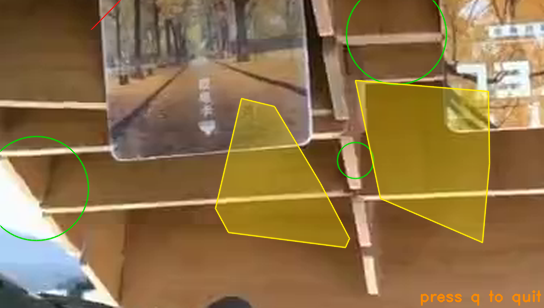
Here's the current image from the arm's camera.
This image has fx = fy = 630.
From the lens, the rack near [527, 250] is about 23 cm away.
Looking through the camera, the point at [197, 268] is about 26 cm away.
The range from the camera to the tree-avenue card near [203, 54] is 18 cm.
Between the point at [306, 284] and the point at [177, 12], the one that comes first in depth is the point at [177, 12].
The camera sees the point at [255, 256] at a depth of 26 cm.
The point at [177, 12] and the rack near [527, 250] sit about 15 cm from each other.
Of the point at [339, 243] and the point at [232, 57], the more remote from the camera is the point at [339, 243].
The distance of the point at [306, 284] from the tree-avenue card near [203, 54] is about 11 cm.
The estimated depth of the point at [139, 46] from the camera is 18 cm.
